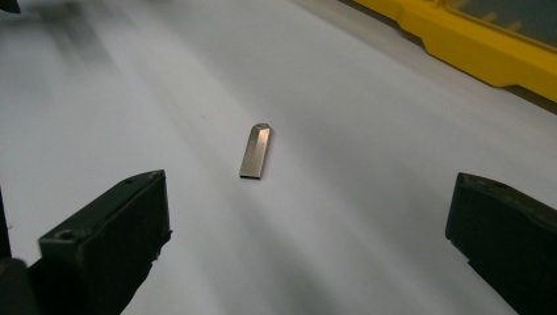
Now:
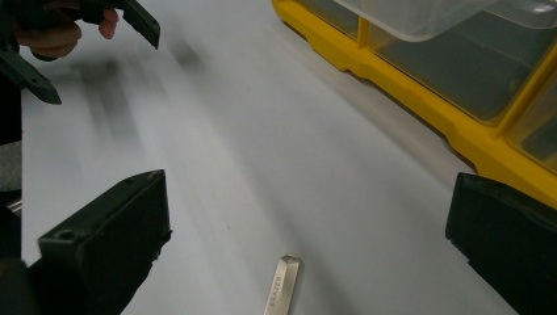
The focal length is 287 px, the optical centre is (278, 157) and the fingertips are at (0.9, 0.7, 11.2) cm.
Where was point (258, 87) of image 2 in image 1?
[224, 8]
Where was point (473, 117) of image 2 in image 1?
out of view
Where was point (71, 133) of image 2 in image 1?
[38, 64]
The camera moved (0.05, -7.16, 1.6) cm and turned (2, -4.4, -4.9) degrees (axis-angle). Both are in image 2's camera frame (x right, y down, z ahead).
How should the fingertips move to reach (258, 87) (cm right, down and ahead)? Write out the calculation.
In image 1: (224, 8)
Lens distortion: small
Corrected for the turn = (224, 8) rotated by (-2, 4.4, 4.9) degrees = (259, 19)
Parallax in y = 19 - 87 = -68 px
Pixels from centre = 19 - 157 = -138 px
Depth = (focal length * move down - pixels from centre * move ahead) / parallax = (287 * (-7.16) - (-138) * 1.6) / (-68) = (-2054.92 - (-220.8)) / (-68) = -1834.12 / (-68) = 27.0 cm
Right of the camera = (x - centre x) * depth / focal length = (258 - 278) * 27.0 / 287 = -1.9 cm
Down from the camera = (y - centre y) * depth / focal length = (87 - 157) * 27.0 / 287 = -6.6 cm
From the fingertips = (right, down, depth) - fingertips = (-1.9, -6.6, 27.0) - (0.9, 0.7, 11.2) = (-2.8, -7.3, 15.8) cm
Is that point where the fingertips would close? no
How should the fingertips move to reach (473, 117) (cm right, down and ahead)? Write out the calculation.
In image 1: out of view, so can't triangulate
Estimated depth ~ 17.6 cm
Right of the camera = (x - centre x) * depth / focal length = (473 - 278) * 17.6 / 287 = 12.0 cm
Down from the camera = (y - centre y) * depth / focal length = (117 - 157) * 17.6 / 287 = -2.5 cm
From the fingertips = (right, down, depth) - fingertips = (12.0, -2.5, 17.6) - (0.9, 0.7, 11.2) = (11.1, -3.2, 6.4) cm
Is that point where the fingertips would close? no
